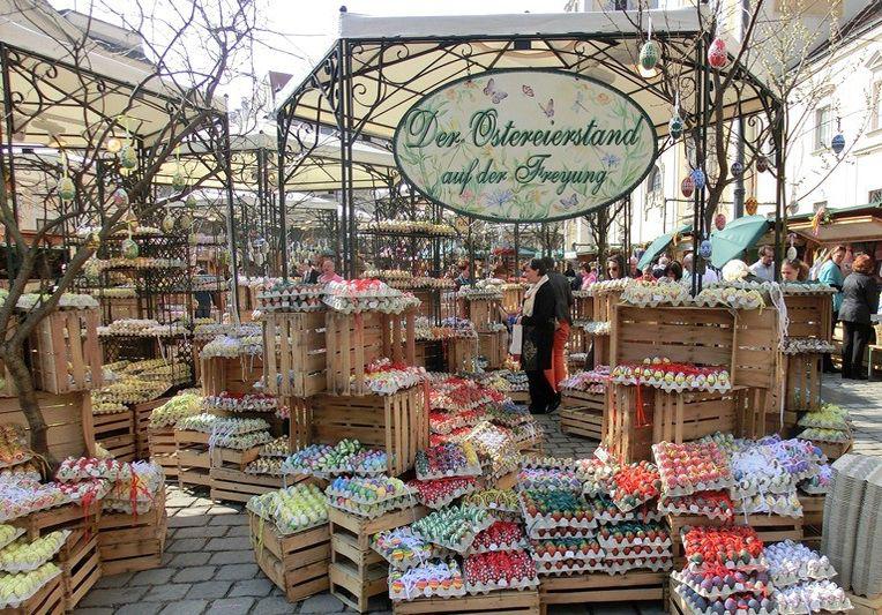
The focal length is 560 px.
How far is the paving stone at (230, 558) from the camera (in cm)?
441.0
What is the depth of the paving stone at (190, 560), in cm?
438.3
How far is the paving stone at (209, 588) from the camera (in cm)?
395.1
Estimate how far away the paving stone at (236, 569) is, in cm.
417.6
